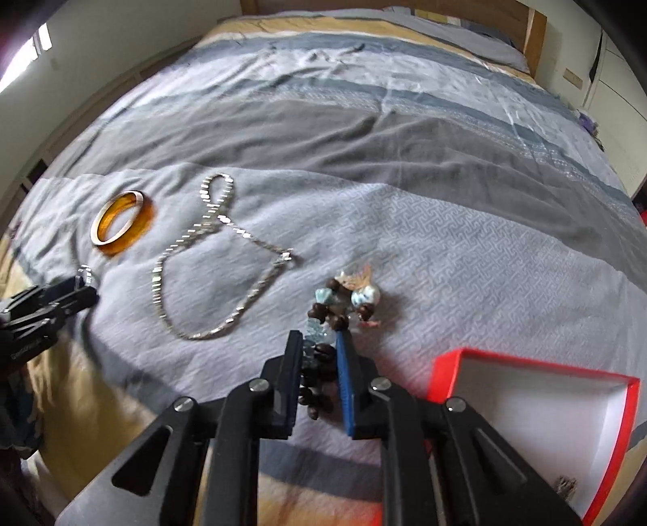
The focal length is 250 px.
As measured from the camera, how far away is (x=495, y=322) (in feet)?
0.41

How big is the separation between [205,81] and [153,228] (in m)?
0.45

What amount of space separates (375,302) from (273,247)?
0.244 ft

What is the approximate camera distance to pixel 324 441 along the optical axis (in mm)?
105

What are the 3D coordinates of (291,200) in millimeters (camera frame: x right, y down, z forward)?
(-21, -53, 179)

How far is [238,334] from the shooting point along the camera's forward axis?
135 mm

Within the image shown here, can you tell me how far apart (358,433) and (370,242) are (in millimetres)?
118

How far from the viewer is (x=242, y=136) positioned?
0.751 feet

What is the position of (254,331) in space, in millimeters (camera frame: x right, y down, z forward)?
(-38, 33, 136)

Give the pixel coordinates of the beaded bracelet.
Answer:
(344, 304)

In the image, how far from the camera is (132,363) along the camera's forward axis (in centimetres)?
12.3

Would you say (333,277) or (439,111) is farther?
(439,111)

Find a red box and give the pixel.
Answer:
(538,409)

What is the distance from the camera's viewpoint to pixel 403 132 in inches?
8.71

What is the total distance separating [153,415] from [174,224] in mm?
146

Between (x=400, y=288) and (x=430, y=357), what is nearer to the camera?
(x=430, y=357)

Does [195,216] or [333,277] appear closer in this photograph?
[333,277]

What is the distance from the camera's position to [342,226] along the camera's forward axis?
16.6 centimetres

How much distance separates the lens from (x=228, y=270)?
6.09 inches

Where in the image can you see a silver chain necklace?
[210, 259]
